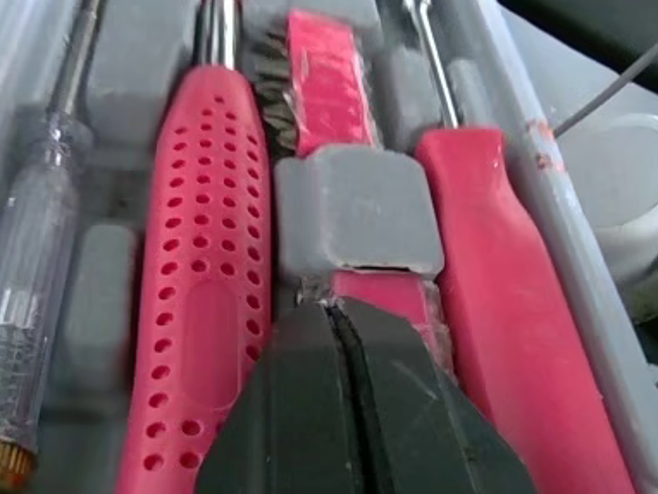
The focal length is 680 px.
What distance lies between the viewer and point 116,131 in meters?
0.122

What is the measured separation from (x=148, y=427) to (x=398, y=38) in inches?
4.56

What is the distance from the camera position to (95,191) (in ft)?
0.380

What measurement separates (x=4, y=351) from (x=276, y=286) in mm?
43

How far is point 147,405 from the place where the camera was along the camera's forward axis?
0.268 feet

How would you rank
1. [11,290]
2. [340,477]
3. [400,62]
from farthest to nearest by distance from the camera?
[400,62], [11,290], [340,477]

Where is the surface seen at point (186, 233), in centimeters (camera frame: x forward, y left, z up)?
(9.9, 2.1, 0.2)

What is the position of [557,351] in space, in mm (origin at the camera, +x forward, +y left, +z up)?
(103, -33, -16)

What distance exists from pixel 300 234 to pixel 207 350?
1.16 inches

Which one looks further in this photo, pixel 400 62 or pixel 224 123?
pixel 400 62

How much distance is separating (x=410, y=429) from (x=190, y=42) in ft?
0.324

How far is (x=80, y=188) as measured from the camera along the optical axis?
112 mm

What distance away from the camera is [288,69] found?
0.137 meters

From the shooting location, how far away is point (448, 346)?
10.6 cm

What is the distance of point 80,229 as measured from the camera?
4.22 inches

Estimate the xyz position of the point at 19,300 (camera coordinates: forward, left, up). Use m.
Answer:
(0.089, 0.042, -0.007)

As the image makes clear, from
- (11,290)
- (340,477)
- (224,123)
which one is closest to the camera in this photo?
(340,477)

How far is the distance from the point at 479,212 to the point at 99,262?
0.212 ft

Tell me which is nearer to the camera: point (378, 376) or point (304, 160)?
point (378, 376)

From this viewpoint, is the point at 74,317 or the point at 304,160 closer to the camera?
the point at 74,317

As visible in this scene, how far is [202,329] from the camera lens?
3.52 inches

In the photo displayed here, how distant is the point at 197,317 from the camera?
0.090m
